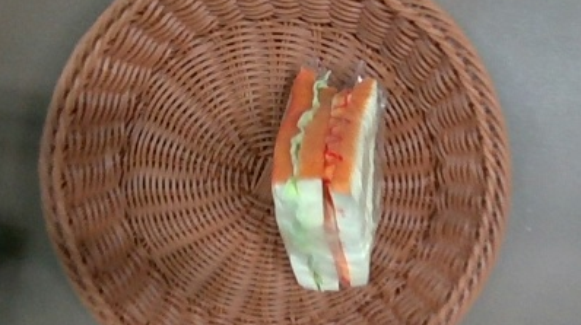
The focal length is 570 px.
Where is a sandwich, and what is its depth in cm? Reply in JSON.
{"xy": [324, 184], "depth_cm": 27.6}
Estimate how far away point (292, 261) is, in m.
0.357
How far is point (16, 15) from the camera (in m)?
0.375
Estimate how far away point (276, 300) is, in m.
0.413
